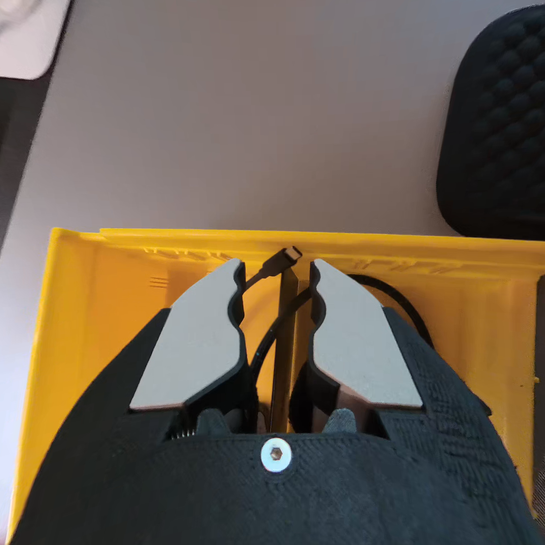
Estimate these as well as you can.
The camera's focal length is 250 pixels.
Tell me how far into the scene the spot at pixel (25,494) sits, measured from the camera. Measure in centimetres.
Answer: 15.1
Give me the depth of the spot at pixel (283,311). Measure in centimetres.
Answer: 15.0
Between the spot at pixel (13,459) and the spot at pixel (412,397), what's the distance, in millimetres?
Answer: 426
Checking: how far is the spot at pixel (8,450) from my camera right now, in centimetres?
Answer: 28.3
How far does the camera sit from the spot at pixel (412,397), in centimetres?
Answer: 6.1
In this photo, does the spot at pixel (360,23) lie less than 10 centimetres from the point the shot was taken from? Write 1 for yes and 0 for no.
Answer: 0
